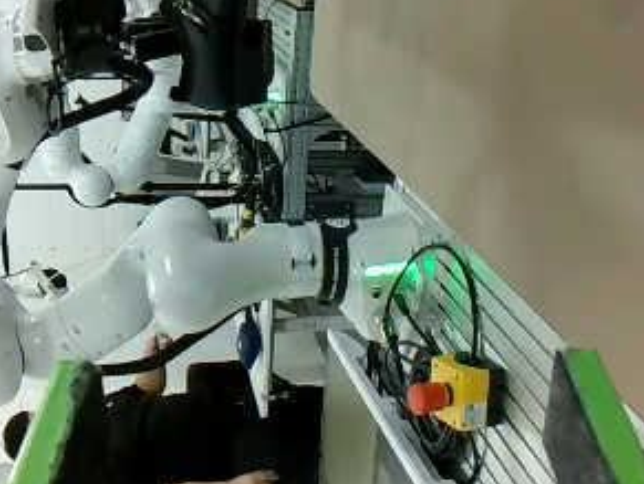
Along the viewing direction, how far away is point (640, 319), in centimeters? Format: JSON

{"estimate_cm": 44.8}

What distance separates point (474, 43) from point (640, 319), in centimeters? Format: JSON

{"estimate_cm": 31.3}

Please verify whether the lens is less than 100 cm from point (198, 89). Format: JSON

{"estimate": true}

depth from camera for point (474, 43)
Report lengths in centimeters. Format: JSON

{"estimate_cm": 66.5}

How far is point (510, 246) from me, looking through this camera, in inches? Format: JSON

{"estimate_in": 24.2}

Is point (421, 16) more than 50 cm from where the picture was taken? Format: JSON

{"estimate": true}

